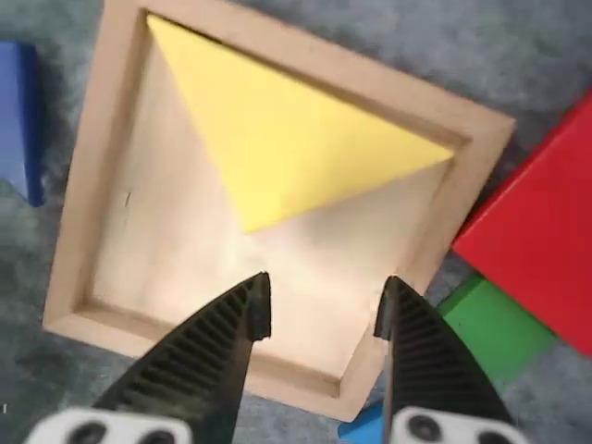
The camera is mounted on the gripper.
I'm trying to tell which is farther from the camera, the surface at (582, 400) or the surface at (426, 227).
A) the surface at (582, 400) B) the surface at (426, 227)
A
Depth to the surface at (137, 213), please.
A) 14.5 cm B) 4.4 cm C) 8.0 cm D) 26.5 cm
A
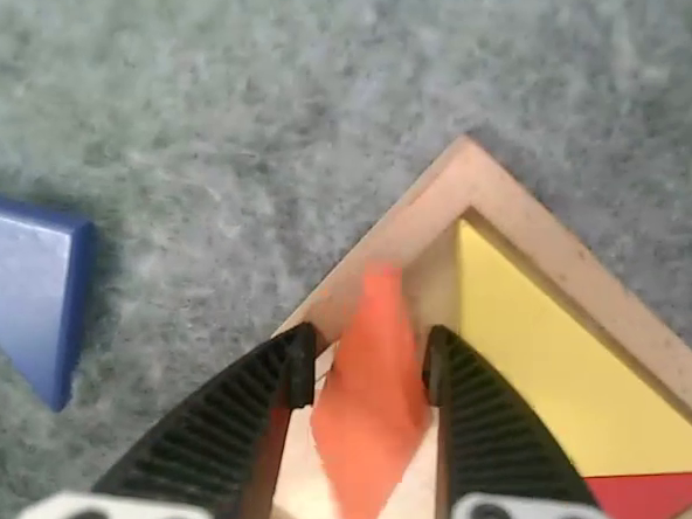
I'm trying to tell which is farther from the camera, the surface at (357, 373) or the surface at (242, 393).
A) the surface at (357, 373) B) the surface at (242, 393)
A
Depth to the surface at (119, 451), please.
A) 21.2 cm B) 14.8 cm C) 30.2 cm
B
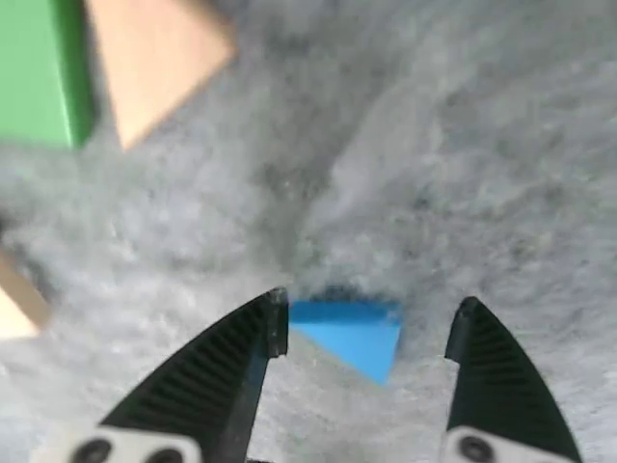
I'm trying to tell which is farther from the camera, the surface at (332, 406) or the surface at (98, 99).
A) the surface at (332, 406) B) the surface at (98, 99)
A
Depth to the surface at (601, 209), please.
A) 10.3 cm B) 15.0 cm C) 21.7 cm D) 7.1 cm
A
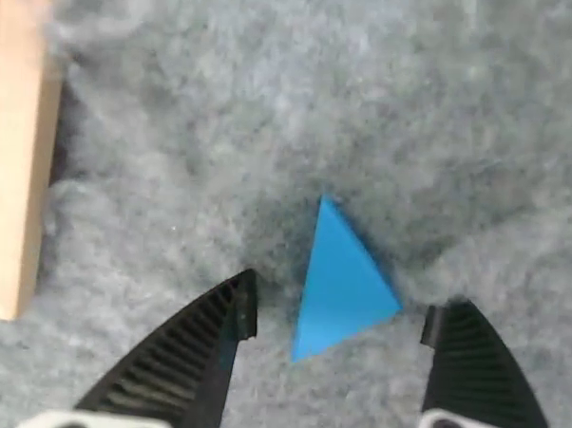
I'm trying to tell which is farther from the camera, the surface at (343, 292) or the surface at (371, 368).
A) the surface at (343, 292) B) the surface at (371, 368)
B
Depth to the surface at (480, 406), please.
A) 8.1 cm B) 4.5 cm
A
